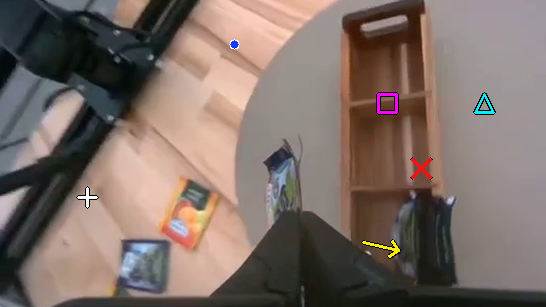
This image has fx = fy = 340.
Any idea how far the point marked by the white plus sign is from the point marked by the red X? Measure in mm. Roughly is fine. About 465mm.
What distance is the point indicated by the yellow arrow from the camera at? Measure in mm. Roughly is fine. About 268mm.
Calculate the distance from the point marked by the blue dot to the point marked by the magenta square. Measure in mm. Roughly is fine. About 240mm.
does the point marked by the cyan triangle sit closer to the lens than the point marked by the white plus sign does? Yes.
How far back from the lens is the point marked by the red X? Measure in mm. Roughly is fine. About 306mm.
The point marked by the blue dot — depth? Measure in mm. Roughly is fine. About 458mm.
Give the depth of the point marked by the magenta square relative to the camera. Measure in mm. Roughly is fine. About 301mm.
